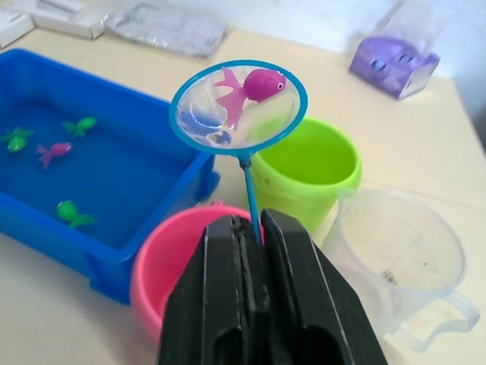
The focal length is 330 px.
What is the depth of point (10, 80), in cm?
38.2
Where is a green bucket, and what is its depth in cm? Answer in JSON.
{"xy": [300, 192], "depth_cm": 26.3}
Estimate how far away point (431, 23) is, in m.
0.594
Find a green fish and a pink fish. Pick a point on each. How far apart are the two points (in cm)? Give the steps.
Green fish: pixel (74, 129), depth ≈ 38.6 cm
Pink fish: pixel (59, 150), depth ≈ 35.6 cm
Difference in the image plane ≈ 2.9 cm
Depth difference = 38.6 - 35.6 = 3.0 cm
Straight-line distance = sqrt(difference in the image plane^2 + depth difference^2) = sqrt(2.9^2 + 3.0^2) = 4.2 cm
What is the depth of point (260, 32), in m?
0.677
